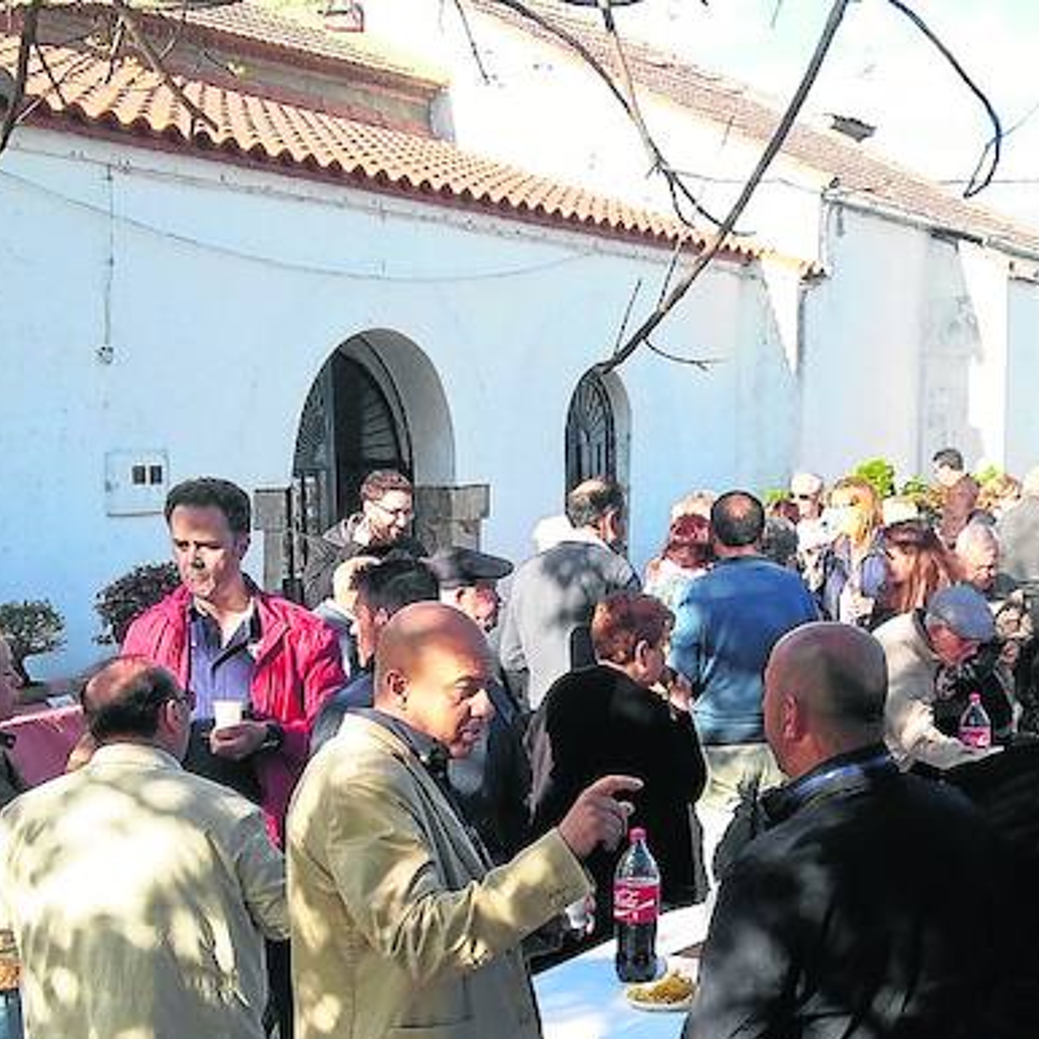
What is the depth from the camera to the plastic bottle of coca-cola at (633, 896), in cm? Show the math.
Edges: (636, 828), (636, 985)
Real size parallel to the image plane ≈ 37.1 cm
Apparent size = 985 - 828 = 157 px
Focal length ≈ 1850 px
Distance = focal length · real size / apparent size = 1850 · 37.1 / 157 = 437.2 cm
